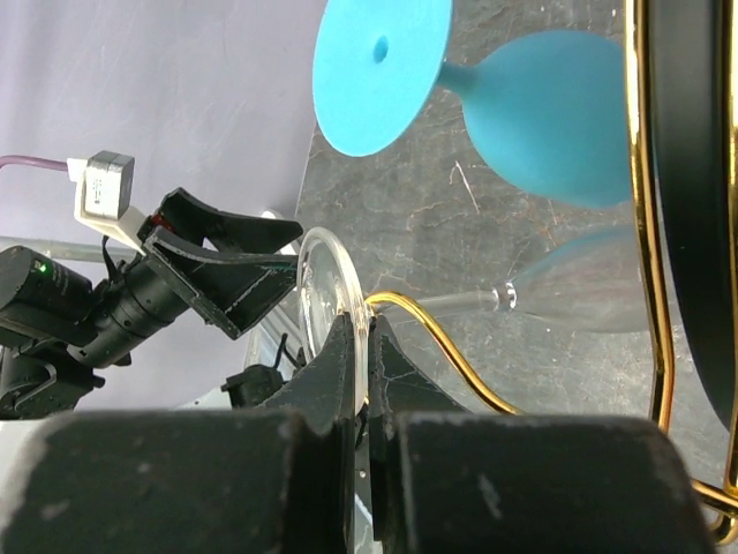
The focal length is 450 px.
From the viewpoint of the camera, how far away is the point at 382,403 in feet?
0.262

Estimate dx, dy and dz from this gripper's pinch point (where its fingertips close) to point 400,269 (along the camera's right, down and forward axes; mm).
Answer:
(41, -28, 407)

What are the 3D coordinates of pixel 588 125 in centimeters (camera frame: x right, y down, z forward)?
(9.1, -6.3, 18.4)

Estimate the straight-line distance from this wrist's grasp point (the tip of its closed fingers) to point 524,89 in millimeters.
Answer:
119

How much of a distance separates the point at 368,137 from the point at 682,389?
291 mm

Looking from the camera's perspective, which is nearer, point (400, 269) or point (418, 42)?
point (418, 42)

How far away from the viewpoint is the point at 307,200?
764mm

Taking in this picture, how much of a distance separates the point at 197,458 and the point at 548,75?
0.651ft

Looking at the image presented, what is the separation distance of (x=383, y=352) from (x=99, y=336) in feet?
1.114

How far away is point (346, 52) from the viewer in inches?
6.44

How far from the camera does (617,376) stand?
0.341m

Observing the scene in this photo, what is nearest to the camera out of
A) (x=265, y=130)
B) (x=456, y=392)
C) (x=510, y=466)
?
(x=510, y=466)

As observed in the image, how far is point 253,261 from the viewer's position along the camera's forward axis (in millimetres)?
339

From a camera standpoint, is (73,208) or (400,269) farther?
(73,208)

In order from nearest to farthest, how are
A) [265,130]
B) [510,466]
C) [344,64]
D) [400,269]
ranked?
[510,466] < [344,64] < [400,269] < [265,130]

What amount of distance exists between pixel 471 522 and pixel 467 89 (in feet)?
0.597

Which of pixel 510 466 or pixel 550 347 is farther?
pixel 550 347

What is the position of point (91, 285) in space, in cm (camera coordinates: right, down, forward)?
(-22.4, 0.6, 36.1)

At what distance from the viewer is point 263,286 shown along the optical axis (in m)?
0.349

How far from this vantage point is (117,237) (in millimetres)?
330

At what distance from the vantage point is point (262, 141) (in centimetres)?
79.3

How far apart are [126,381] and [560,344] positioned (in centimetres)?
76.6

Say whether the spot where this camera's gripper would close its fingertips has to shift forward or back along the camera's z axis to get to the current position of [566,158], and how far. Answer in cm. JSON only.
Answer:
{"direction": "forward", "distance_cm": 4.0}

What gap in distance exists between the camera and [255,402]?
57.4 cm

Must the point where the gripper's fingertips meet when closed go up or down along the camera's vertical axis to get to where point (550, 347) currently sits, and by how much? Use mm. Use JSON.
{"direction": "down", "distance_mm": 43}

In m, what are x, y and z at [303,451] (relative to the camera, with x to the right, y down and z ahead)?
(-0.005, 0.014, 0.035)

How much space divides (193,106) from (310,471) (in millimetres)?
786
